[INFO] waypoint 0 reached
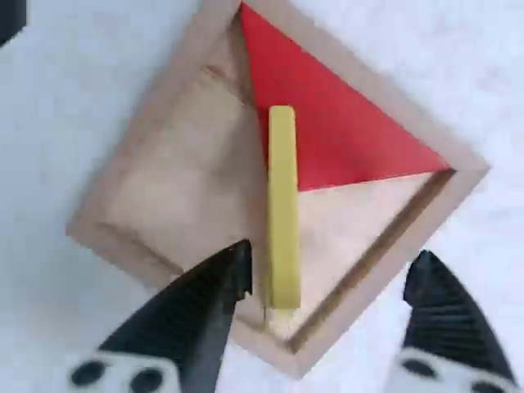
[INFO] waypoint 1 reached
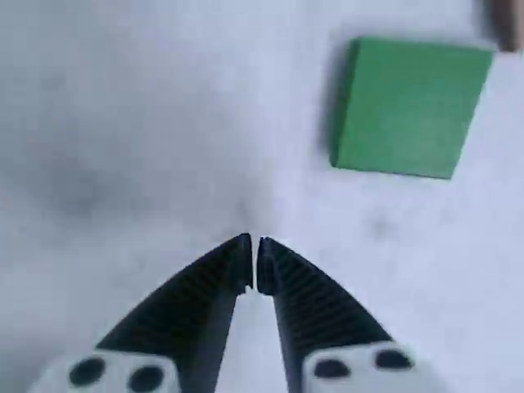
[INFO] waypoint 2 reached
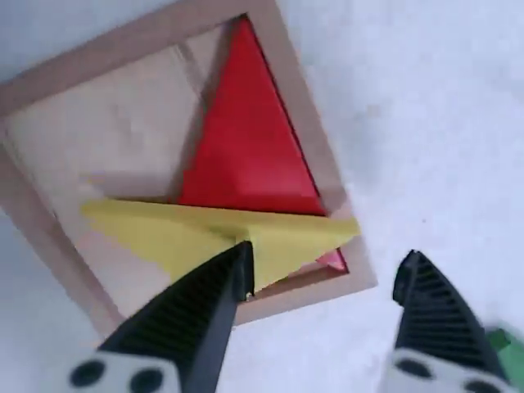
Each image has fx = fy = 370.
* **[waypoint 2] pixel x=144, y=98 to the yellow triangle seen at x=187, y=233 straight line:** 2.1 inches
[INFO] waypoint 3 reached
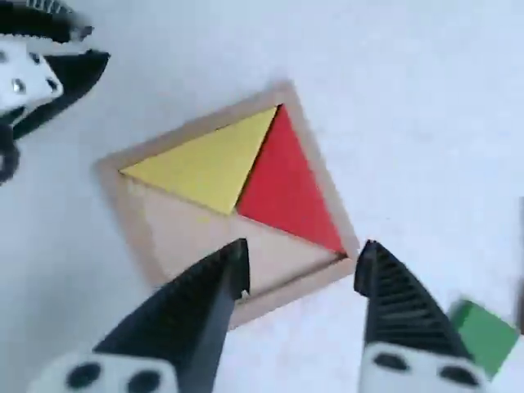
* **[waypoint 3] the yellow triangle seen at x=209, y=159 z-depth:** 8.6 inches
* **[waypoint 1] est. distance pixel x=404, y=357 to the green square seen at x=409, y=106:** 2.4 inches
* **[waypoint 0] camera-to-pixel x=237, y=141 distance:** 5.7 inches
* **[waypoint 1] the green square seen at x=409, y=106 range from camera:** 3.9 inches
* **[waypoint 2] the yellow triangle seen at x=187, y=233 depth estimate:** 5.8 inches
